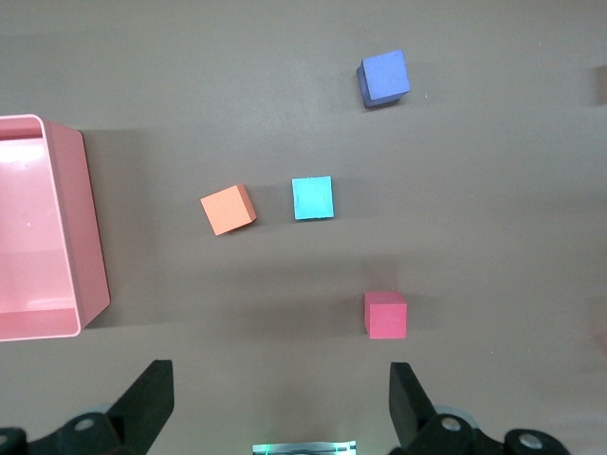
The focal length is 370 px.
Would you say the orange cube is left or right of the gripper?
Left
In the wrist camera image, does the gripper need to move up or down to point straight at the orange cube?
Up
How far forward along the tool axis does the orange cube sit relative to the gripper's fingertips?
~39.7 centimetres
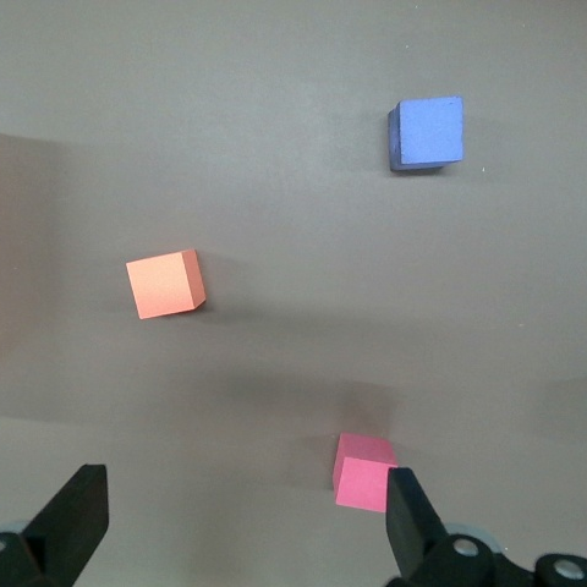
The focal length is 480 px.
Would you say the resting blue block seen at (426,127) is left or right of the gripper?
Right
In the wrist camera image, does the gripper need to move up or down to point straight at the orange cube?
Up
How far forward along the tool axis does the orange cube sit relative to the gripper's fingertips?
~32.5 centimetres
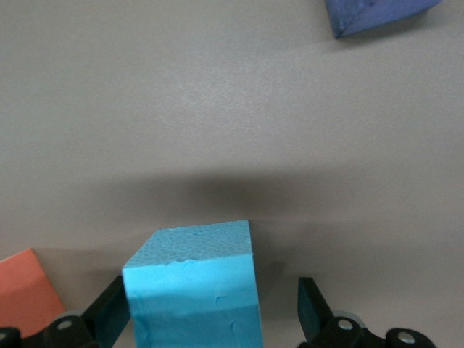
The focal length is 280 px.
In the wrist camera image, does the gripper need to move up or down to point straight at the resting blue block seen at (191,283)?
Up
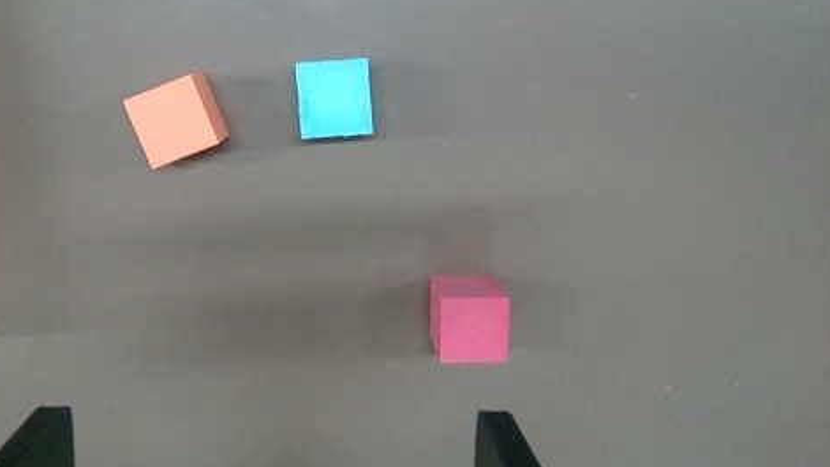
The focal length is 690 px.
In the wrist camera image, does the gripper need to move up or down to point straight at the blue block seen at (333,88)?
Up
